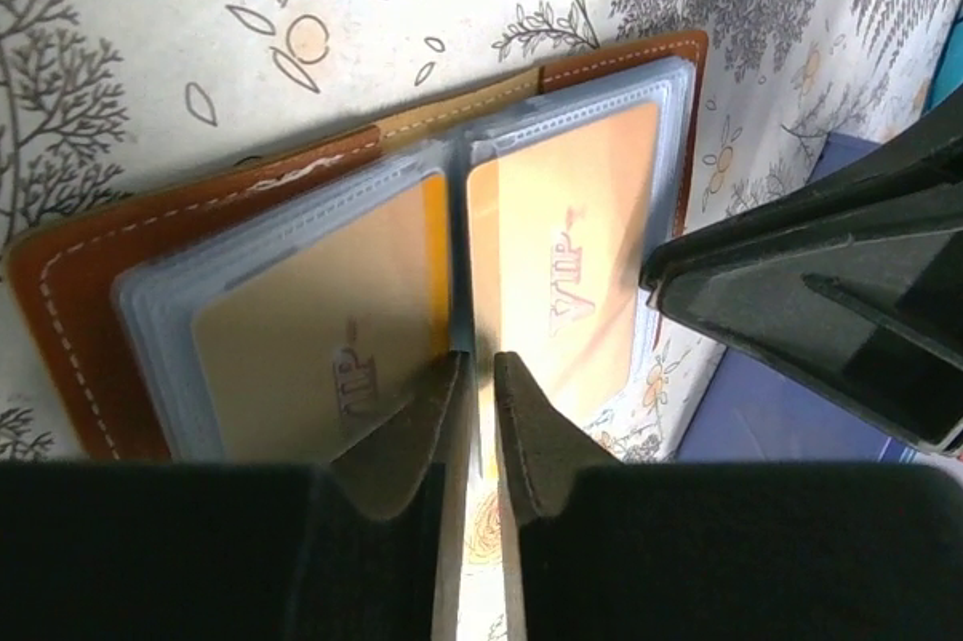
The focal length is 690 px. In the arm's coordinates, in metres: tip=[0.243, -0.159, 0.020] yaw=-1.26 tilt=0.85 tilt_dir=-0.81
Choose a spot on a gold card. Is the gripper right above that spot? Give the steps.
Gold card: at (317, 339)
Spot straight below the gripper: (482, 354)
Gap right in the picture ≈ -0.038 m
Gap up in the picture ≈ 0.024 m
Picture right, in the arm's axes = (cos(yaw), sin(yaw)) = (cos(-1.26), sin(-1.26)) = (0.306, -0.952)
Picture up, in the arm's axes = (-sin(yaw), cos(yaw)) = (0.952, 0.306)
Move = gap right × picture right + gap up × picture up = -0.038 × (0.306, -0.952) + 0.024 × (0.952, 0.306) = (0.011, 0.044) m
Target = tip + move = (0.243, -0.159) + (0.011, 0.044) = (0.254, -0.115) m
Length of the move = √(0.011² + 0.044²) = 0.045 m
Lined up (within 0.02 m)? 0.045 ≥ 0.02, so no
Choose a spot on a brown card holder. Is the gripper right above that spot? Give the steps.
Brown card holder: at (67, 259)
Spot straight below the gripper: (482, 354)
Gap right in the picture ≈ -0.068 m
Gap up in the picture ≈ 0.048 m
Picture right, in the arm's axes = (cos(yaw), sin(yaw)) = (cos(-1.26), sin(-1.26)) = (0.306, -0.952)
Picture up, in the arm's axes = (-sin(yaw), cos(yaw)) = (0.952, 0.306)
Move = gap right × picture right + gap up × picture up = -0.068 × (0.306, -0.952) + 0.048 × (0.952, 0.306) = (0.025, 0.079) m
Target = tip + move = (0.243, -0.159) + (0.025, 0.079) = (0.268, -0.080) m
Length of the move = √(0.025² + 0.079²) = 0.083 m
Lined up (within 0.02 m)? 0.083 ≥ 0.02, so no
